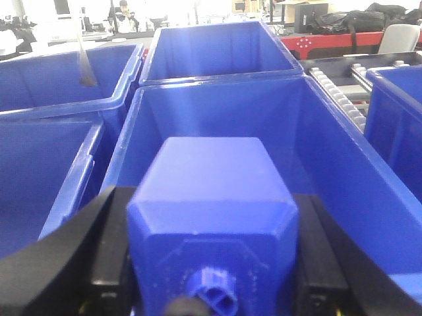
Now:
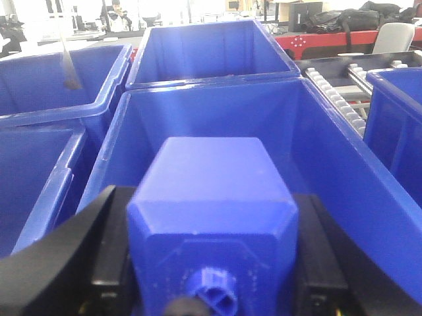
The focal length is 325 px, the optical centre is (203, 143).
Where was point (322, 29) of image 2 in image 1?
[328, 31]
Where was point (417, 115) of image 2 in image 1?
[412, 110]
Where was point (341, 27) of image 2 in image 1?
[346, 28]
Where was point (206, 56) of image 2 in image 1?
[213, 55]
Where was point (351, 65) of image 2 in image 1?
[354, 65]
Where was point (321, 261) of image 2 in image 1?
on the gripper
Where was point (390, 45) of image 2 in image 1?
[396, 46]
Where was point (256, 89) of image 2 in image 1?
[261, 86]
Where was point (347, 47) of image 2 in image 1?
[353, 48]
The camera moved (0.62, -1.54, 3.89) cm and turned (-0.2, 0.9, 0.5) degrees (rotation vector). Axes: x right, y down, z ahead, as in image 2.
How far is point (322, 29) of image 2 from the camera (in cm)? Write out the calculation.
Same point in image 1: (328, 31)
Lens distortion: small
Without the rotation = (328, 31) rotated by (0.2, -0.9, -0.5) degrees = (321, 29)
Shift in x = 321 − 322 = -1 px, too small to triangulate
Estimated depth ≈ 240.9 cm
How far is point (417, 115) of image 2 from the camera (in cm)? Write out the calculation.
Same point in image 1: (412, 110)
Lens distortion: small
Without the rotation = (412, 110) rotated by (0.2, -0.9, -0.5) degrees = (405, 107)
Shift in x = 405 − 417 = -12 px
Pixels from centre = 405 − 203 = 202 px
Depth = (focal length × move right − pixels from centre × move ahead) ÷ shift = (325 × 0.62 − 202 × 3.89) ÷ (-12) = (201.5 − 785.78) ÷ (-12) = -584.28 ÷ (-12) = 48.7 cm
